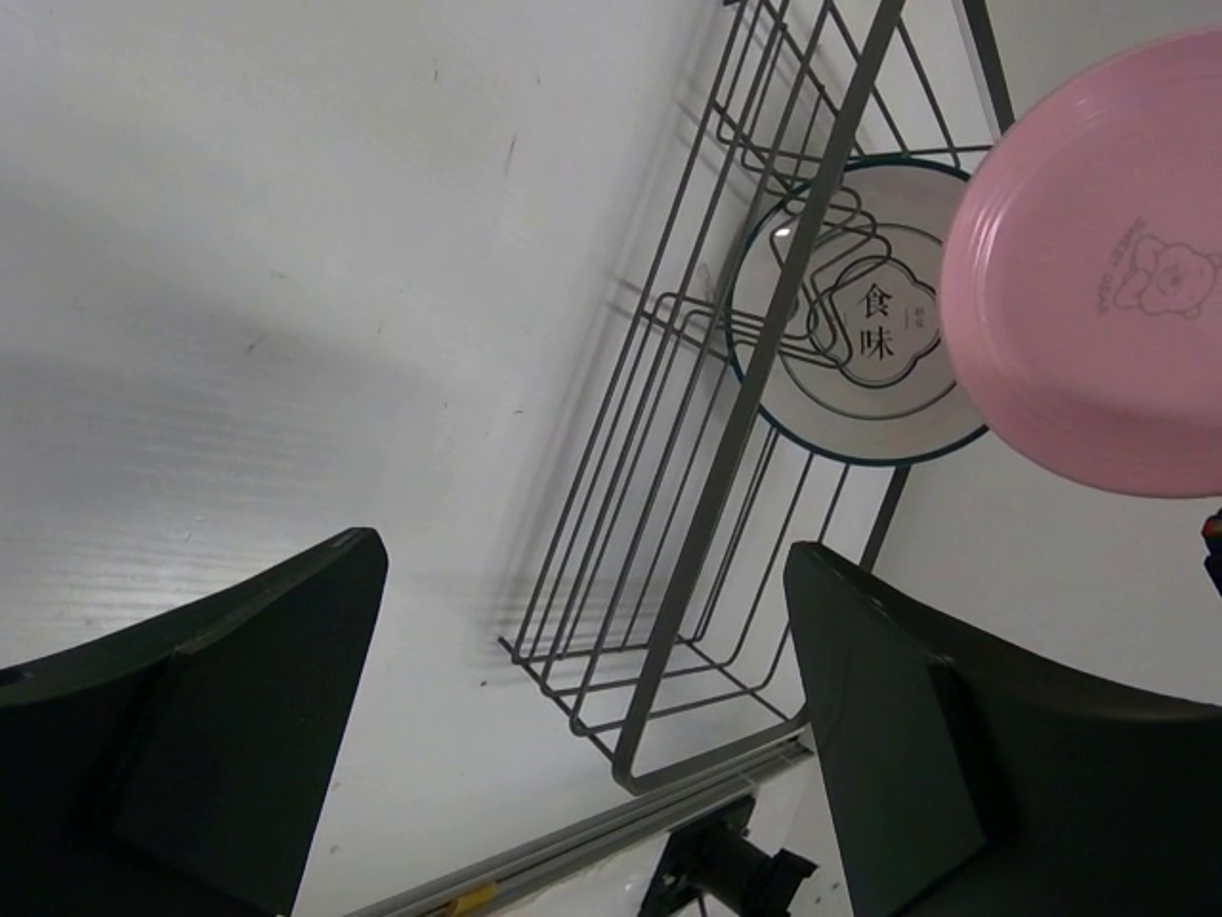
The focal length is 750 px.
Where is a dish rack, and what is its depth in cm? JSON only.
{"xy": [669, 644], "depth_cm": 31.7}
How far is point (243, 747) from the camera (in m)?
0.096
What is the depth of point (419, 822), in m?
0.407
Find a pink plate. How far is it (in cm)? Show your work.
Location: (1079, 295)
Endpoints: (1080, 77), (1080, 480)
Size in the image = 480 − 77 = 403 px
Physical size ≈ 18.5 cm
Depth = focal length × physical size ÷ size in the image = 750 × 18.5 ÷ 403 = 34.4 cm
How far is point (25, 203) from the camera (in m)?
0.197
